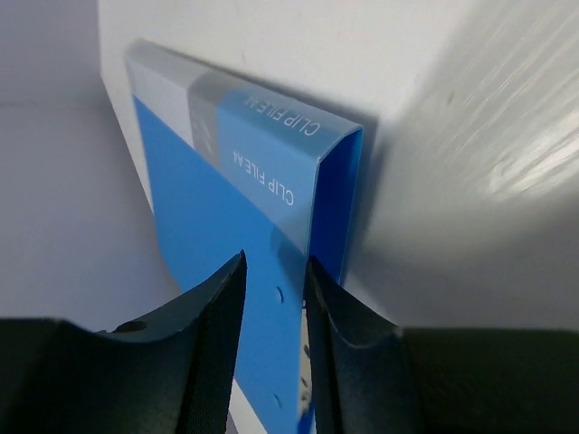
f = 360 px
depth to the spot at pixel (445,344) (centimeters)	3.3
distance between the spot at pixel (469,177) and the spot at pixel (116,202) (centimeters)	48.9
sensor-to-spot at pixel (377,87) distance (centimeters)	12.5
